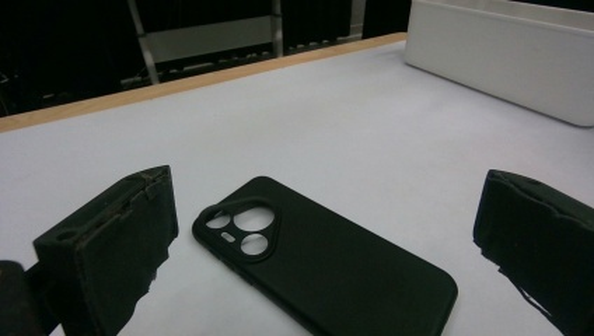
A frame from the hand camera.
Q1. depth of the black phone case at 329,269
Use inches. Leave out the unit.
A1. 7.2

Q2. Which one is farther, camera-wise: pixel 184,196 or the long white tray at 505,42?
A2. long white tray at 505,42

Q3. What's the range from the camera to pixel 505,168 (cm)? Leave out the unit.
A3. 27.8

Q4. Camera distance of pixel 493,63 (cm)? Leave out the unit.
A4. 37.4

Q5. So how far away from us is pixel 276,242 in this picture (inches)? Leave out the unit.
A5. 7.8

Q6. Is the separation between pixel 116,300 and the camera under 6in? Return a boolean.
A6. True

